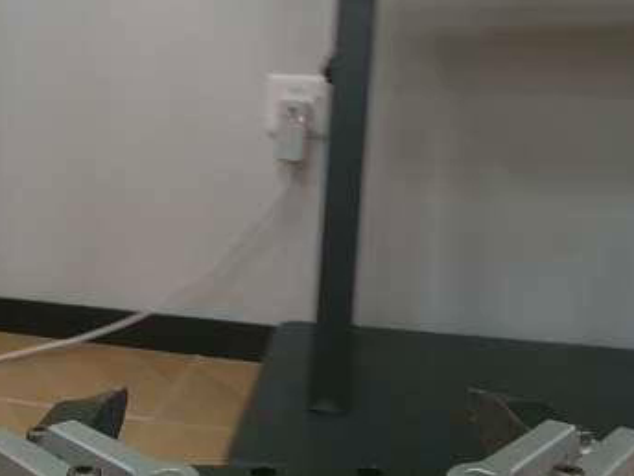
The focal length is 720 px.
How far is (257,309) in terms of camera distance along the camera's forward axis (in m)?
1.089

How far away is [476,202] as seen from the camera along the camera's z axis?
102.5 centimetres

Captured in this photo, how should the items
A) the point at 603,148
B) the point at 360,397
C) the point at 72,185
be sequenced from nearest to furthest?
the point at 360,397
the point at 603,148
the point at 72,185

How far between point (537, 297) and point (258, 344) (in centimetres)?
40.9

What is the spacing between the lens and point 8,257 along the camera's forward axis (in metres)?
1.125

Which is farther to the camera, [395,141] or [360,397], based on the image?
[395,141]

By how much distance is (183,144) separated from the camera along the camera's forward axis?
105.8 centimetres

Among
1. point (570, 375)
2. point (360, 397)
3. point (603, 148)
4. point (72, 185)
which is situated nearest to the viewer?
point (360, 397)

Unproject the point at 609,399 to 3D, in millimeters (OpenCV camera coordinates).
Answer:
(332, 184, 846)

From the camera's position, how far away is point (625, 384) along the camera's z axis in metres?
0.892

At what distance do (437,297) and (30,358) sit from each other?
60.8cm

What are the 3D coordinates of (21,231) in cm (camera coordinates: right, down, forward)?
(-47.1, -1.1, 111.5)

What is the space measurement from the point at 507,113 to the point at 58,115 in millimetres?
658

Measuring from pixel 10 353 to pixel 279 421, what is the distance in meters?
0.544

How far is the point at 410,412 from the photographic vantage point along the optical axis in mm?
771

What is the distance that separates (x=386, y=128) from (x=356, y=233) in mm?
320

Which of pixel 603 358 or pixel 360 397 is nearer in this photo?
pixel 360 397

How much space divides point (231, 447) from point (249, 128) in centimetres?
52.0

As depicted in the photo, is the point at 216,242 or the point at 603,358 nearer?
the point at 603,358

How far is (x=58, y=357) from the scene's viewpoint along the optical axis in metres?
1.061

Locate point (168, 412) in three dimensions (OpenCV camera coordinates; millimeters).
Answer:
(-192, 224, 916)

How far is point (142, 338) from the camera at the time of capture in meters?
1.110

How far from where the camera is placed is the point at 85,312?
1.113 m
